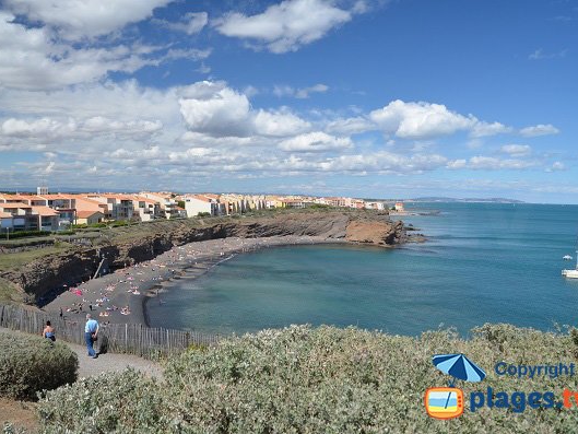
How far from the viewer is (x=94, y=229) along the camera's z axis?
67.6m

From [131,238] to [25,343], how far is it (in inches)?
2207

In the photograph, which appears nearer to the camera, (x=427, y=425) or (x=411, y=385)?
(x=427, y=425)

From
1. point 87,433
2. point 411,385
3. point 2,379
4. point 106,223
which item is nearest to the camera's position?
point 87,433

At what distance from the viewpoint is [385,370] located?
23.4ft

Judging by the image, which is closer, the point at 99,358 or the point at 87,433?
the point at 87,433

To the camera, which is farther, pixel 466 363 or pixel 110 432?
pixel 466 363

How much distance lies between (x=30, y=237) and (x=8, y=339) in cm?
4960

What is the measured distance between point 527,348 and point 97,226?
72.4 meters

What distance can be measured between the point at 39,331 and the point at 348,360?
15119 mm

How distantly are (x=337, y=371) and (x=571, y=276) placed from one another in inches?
2525

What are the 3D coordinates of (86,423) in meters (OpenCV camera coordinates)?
(-2.31, 2.36, 5.23)

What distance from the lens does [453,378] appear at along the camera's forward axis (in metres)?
6.83

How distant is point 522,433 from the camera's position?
5.13m

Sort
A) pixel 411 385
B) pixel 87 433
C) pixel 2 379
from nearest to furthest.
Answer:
pixel 87 433, pixel 411 385, pixel 2 379

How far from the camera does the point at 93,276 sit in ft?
167

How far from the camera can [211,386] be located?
6.00m

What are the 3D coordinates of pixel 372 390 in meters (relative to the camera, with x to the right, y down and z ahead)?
(1.11, 2.33, 6.15)

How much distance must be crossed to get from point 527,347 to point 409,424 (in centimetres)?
576

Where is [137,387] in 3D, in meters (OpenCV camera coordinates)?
(-2.14, 2.40, 6.44)

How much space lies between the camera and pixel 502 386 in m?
6.44

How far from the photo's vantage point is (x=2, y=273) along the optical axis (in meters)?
34.6

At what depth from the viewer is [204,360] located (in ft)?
24.2
